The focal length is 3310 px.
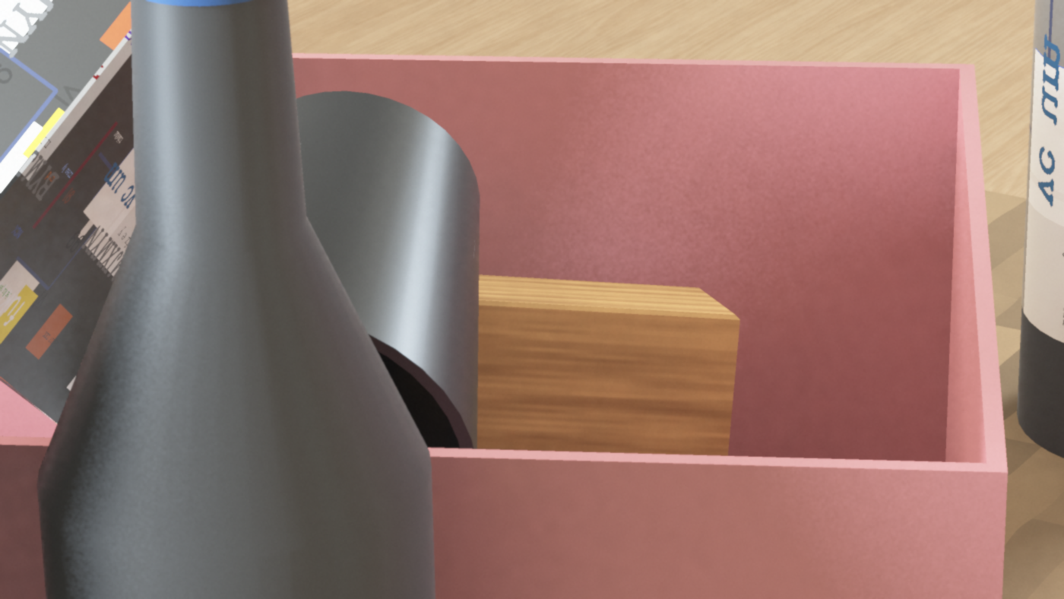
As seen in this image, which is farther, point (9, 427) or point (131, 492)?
point (9, 427)

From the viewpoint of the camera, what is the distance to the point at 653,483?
678 millimetres

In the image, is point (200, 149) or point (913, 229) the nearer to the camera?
point (200, 149)

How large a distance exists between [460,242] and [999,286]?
1.618 ft

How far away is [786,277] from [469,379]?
23.1 cm

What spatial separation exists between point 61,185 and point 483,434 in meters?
0.118

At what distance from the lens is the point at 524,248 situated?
0.938 m

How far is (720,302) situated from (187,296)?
1.156ft

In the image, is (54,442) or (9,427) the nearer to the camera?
(54,442)

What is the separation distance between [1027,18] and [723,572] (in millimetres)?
3862

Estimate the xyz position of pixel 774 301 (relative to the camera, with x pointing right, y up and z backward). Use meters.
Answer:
(0.069, -0.001, -0.936)

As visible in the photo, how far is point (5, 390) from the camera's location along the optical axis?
97.1cm

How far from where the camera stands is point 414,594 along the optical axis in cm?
63.3

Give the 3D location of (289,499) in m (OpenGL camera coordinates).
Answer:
(-0.045, -0.037, -0.607)

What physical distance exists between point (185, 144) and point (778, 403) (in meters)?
0.379

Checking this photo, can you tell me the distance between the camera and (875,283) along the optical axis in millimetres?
931

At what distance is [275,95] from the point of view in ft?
1.971

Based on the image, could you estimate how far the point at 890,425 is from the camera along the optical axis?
94.8 cm

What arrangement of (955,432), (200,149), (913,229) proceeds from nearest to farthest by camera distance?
(200,149), (955,432), (913,229)

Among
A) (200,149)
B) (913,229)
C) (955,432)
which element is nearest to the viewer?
(200,149)

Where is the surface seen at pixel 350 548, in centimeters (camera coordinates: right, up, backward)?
(-3.4, -4.6, -61.3)

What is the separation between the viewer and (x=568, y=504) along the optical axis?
0.682 metres

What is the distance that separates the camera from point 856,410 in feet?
3.106
